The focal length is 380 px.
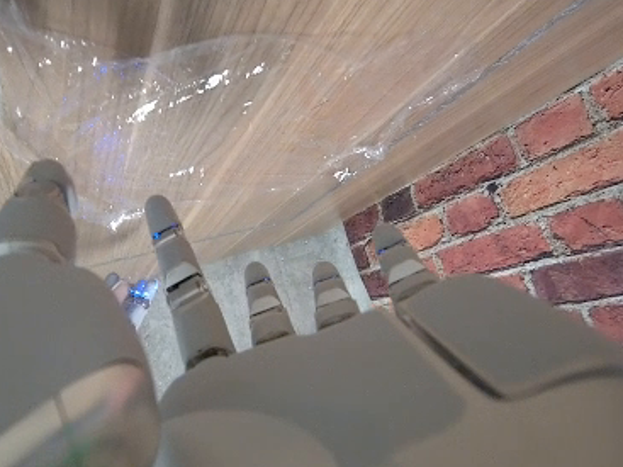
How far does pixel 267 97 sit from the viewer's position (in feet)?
0.983

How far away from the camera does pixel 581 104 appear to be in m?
0.634

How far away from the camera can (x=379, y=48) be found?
308 millimetres

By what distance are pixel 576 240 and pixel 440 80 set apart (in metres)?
0.387

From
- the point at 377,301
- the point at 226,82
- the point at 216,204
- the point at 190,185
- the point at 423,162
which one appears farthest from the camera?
the point at 377,301

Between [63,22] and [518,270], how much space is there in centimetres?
74.0

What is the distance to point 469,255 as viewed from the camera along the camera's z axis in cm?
78.8

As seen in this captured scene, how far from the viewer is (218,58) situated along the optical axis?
0.758ft

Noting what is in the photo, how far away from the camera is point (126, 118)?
240 mm

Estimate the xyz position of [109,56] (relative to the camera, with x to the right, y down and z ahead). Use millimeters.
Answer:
(-108, -88, 187)

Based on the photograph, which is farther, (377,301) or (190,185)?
(377,301)

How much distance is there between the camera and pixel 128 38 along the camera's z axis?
18.3cm

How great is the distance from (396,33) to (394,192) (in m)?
0.605

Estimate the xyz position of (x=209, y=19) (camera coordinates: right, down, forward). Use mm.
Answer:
(-55, -106, 199)

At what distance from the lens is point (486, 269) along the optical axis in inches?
30.29

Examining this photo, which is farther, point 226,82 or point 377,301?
point 377,301

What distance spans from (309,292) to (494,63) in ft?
2.231

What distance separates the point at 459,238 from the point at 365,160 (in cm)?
31.8

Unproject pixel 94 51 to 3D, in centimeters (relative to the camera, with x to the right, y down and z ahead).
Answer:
(-11.3, -8.8, 17.9)

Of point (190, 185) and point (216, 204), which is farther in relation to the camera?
point (216, 204)

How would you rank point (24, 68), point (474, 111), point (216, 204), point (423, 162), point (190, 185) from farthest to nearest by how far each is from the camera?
point (423, 162), point (474, 111), point (216, 204), point (190, 185), point (24, 68)

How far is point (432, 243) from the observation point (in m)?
0.840

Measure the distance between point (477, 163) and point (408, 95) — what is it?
1.253ft
